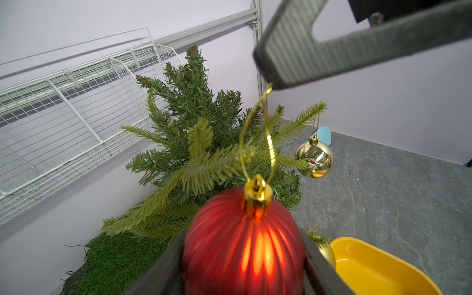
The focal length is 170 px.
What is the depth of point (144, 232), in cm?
19.7
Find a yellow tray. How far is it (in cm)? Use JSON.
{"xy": [372, 272], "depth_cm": 32.7}
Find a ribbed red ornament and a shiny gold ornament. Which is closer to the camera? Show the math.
Ribbed red ornament: at (243, 255), depth: about 6.0 cm
Shiny gold ornament: at (313, 151), depth: about 25.3 cm
Compare the depths: 6.0 < 25.3
Closer: ribbed red ornament
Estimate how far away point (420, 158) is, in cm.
50.8
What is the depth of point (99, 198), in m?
0.442
